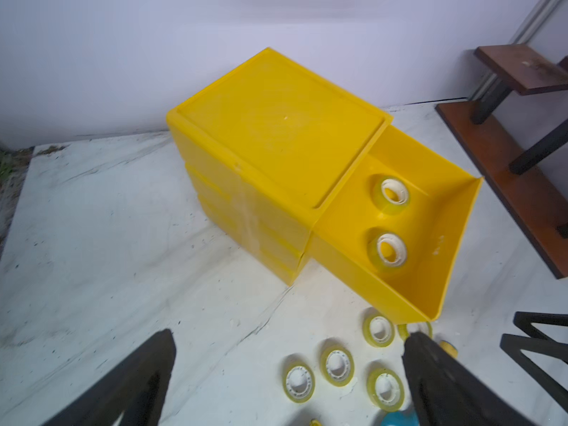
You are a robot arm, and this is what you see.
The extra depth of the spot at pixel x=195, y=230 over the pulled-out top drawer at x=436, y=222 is 140 mm.
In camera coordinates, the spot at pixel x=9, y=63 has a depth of 404 mm.
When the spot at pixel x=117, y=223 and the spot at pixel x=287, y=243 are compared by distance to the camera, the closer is the spot at pixel x=287, y=243.
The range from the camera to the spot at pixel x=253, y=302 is 397 mm.
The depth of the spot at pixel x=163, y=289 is 398 mm.
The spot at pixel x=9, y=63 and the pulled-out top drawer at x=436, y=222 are 699 mm apart.
